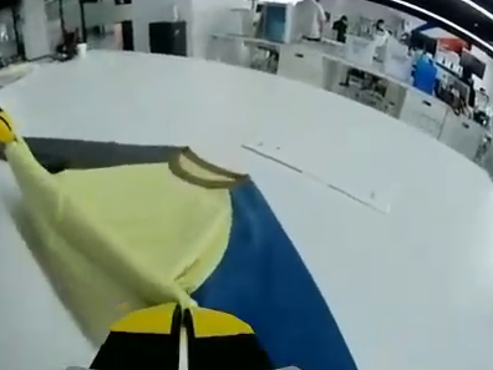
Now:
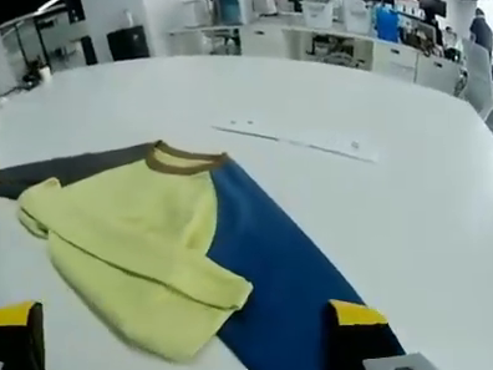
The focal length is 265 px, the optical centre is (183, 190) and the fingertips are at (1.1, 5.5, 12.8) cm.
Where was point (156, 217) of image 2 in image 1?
[169, 224]
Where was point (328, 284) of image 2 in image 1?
[320, 327]
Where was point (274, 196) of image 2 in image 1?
[286, 227]
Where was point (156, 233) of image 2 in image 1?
[166, 240]
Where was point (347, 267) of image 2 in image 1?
[343, 314]
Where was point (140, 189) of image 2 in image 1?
[158, 192]
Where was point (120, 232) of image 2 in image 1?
[130, 231]
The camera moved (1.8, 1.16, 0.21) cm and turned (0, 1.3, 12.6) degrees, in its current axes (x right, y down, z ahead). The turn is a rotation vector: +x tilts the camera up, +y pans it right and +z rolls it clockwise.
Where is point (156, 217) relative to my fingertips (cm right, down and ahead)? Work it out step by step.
Same point in image 1: (169, 224)
Lens distortion: small
With the camera's turn undone = (169, 224) rotated by (0, -1.3, -12.6) degrees = (171, 227)
Parallax in x = 171 - 156 = 15 px
Pixels from centre = 171 - 183 = -12 px
Depth = (focal length * move right - pixels from centre * move ahead) / parallax = (265 * 1.8 - (-12) * 0.21) / 15 = (477 - (-2.52)) / 15 = 479.52 / 15 = 32.0 cm
Right of the camera = (x - centre x) * depth / focal length = (156 - 183) * 32.0 / 265 = -3.3 cm
Down from the camera = (y - centre y) * depth / focal length = (217 - 190) * 32.0 / 265 = 3.3 cm
Offset = (right, down, depth) - fingertips = (-3.3, 3.3, 32.0) - (1.1, 5.5, 12.8) = (-4.4, -2.2, 19.2) cm
Would the fingertips close on that exact spot? no
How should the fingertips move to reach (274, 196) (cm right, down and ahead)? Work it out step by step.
Same point in image 1: (286, 227)
Lens distortion: too large to triangulate
Estimated depth ~ 32.0 cm
Right of the camera ~ 11.5 cm
Down from the camera ~ 0.7 cm
Offset = (right, down, depth) - fingertips = (11.5, 0.7, 32.0) - (1.1, 5.5, 12.8) = (10.4, -4.8, 19.2) cm
Would the fingertips close on that exact spot? no
